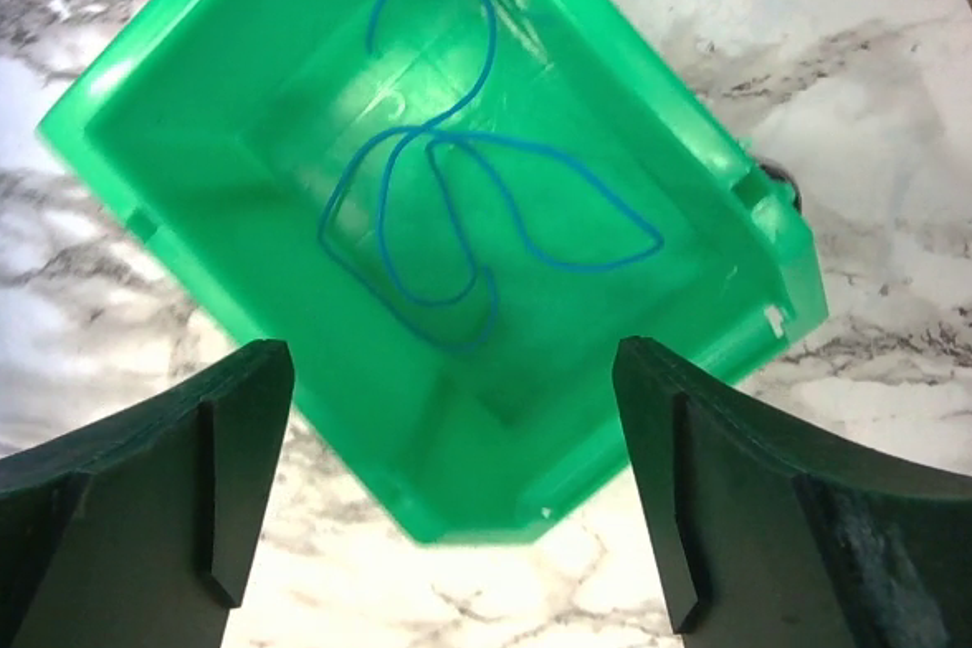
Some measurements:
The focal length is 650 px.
If the small green plastic bin at (219, 123) were knocked straight sideways toward the farther of the photo's left and right edges, which edge would it head for, left or right?

right

To hold on to the part of the small green plastic bin at (219, 123) with a single half-width crop, which side should I cut away, left or right?

right

